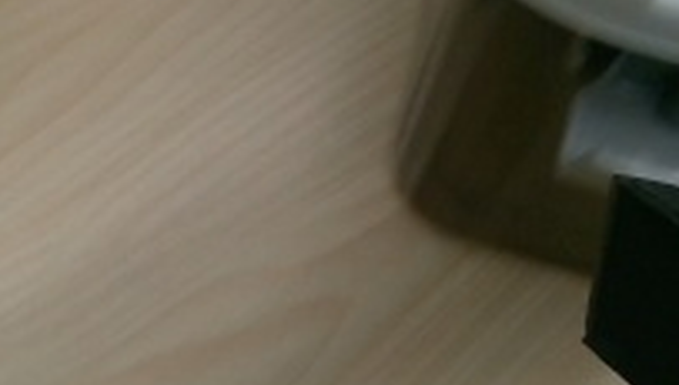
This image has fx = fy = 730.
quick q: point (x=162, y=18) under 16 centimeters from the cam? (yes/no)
no
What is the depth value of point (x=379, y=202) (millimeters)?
247
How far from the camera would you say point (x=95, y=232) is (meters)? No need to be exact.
0.22
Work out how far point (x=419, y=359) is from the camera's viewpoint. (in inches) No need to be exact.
9
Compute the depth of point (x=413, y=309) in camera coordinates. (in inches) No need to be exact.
9
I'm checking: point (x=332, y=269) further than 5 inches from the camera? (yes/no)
yes
